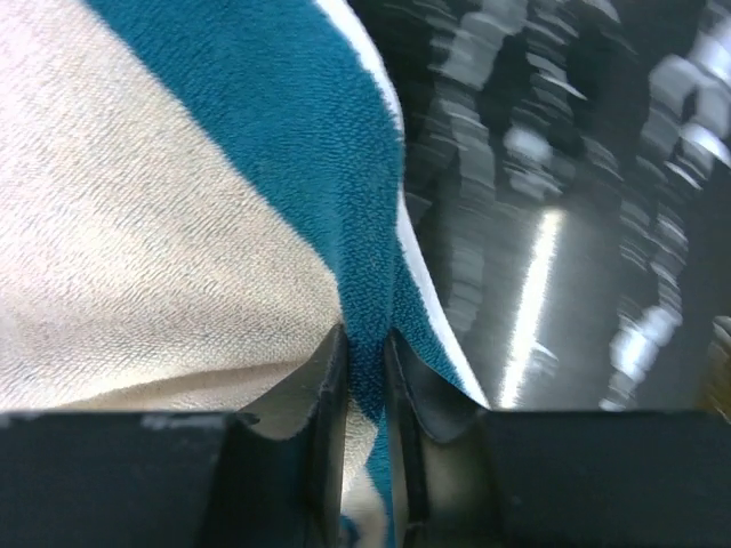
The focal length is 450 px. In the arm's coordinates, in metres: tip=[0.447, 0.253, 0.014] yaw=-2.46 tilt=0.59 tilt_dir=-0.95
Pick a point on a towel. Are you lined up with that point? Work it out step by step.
Towel: at (203, 214)
Spot straight below the gripper: (364, 337)
Gap right in the image: about -0.046 m
Gap up in the image: about 0.041 m
Image right, in the arm's axes = (cos(yaw), sin(yaw)) = (cos(-2.46), sin(-2.46)) = (-0.777, -0.630)
Image up, in the arm's axes = (-sin(yaw), cos(yaw)) = (0.630, -0.777)
Move = gap right * image right + gap up * image up = -0.046 * (-0.777, -0.630) + 0.041 * (0.630, -0.777) = (0.062, -0.003) m
Target = tip + move = (0.447, 0.253) + (0.062, -0.003) = (0.509, 0.250) m
Length of the move = sqrt(0.062^2 + (-0.003)^2) = 0.062 m
Lined up (within 0.02 m)? 0.062 >= 0.02, so no
